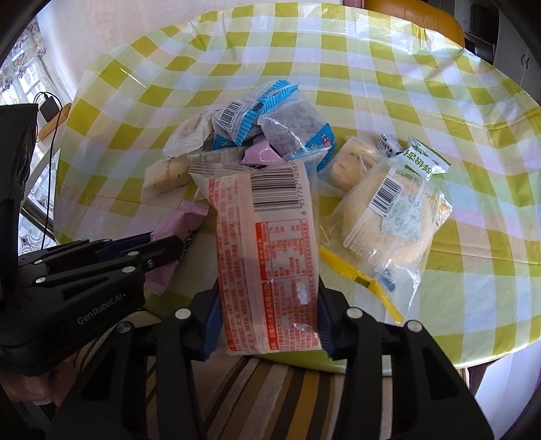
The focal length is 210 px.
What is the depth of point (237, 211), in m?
0.098
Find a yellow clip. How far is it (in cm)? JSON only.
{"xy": [350, 272], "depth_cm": 13.0}
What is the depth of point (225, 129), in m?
0.175
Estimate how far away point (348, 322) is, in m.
0.072
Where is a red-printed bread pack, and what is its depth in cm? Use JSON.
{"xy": [267, 226], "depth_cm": 9.6}
